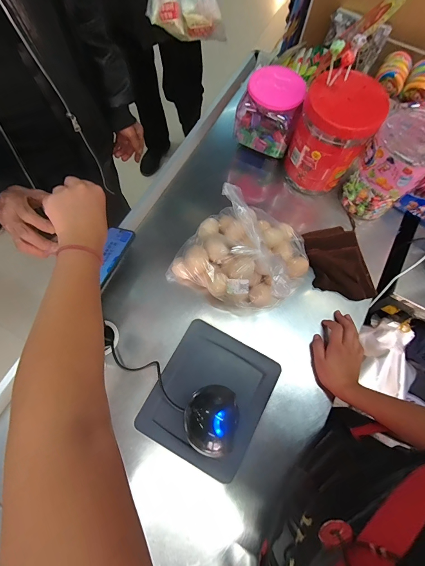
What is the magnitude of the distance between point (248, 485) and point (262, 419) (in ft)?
0.36

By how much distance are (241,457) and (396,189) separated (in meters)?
0.58

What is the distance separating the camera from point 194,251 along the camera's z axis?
56.5cm

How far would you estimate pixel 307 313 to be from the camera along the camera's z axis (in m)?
0.61

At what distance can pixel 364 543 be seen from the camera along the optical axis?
0.712 feet

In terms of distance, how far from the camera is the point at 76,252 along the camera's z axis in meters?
0.35

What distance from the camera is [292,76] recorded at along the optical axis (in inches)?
23.60

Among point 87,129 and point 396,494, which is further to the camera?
point 87,129

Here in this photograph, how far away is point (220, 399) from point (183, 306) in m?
0.24

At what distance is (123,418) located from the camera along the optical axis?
53.8 centimetres

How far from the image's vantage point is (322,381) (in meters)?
0.54

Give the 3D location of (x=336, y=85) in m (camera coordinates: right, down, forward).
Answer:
(0.233, -0.373, 0.549)

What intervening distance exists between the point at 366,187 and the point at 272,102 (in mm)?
263

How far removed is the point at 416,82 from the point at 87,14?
70.0 cm

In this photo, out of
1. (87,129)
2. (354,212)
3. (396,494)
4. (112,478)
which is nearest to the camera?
(112,478)

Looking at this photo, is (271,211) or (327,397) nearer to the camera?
(327,397)

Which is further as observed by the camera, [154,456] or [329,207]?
[329,207]

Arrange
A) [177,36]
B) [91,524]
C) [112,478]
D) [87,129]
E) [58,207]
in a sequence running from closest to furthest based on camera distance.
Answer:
[91,524], [112,478], [58,207], [87,129], [177,36]

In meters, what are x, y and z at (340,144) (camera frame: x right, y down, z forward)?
(0.246, -0.267, 0.563)

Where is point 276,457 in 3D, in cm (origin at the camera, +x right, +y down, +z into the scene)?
(11.5, 31.3, 52.8)

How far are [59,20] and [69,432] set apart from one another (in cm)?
62.2

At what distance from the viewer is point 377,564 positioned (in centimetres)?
19.5

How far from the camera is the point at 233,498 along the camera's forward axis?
51.1 cm
